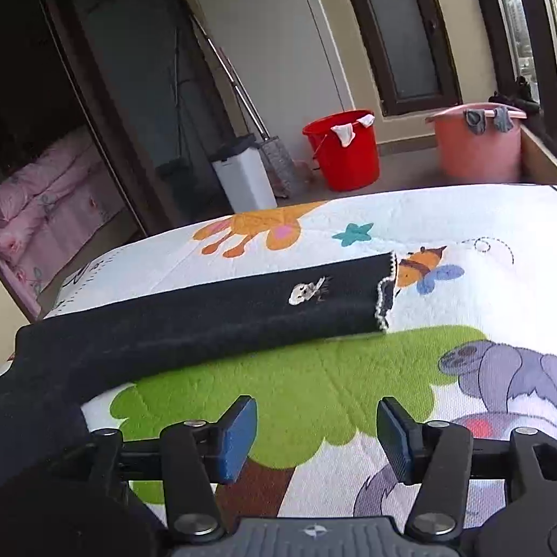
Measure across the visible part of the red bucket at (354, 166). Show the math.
Actual span ≈ 28.5 cm
Opposite edges: (315, 157), (376, 145)
Span in pixels = √((376 − 315)² + (157 − 145)²) = 62 px
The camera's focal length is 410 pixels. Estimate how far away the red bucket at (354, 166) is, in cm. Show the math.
Depth = focal length × actual span / span in pixels = 410 × 28.5 / 62 = 188.5 cm
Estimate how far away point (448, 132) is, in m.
1.375
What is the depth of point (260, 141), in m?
1.988
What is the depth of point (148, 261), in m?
0.542
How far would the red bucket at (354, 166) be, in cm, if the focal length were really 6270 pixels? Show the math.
Depth = focal length × actual span / span in pixels = 6270 × 28.5 / 62 = 2882.2 cm
